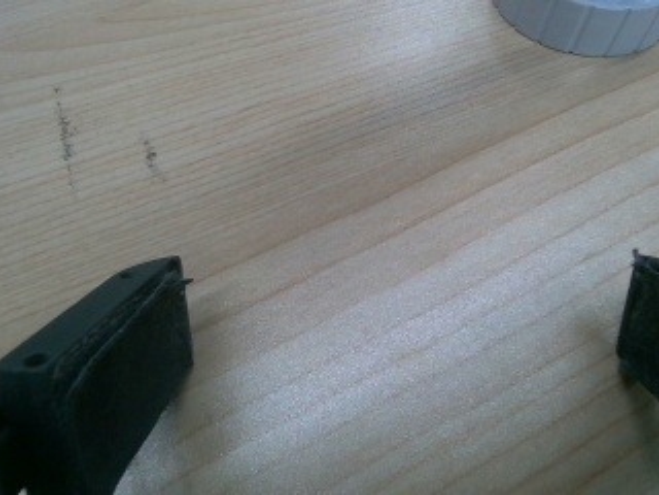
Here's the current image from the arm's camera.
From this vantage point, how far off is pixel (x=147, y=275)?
Its depth is about 7.8 cm.
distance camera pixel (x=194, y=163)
12.2 cm, roughly.
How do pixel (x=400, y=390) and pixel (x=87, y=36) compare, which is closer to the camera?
Going with pixel (x=400, y=390).
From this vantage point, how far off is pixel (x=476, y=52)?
The camera is 13.5 cm from pixel (x=476, y=52).
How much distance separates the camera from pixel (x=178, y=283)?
Approximately 8.3 cm.
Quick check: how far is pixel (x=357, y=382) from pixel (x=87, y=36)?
I get 13.9 cm.
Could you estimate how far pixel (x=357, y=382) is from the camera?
It's 9.3 cm away.
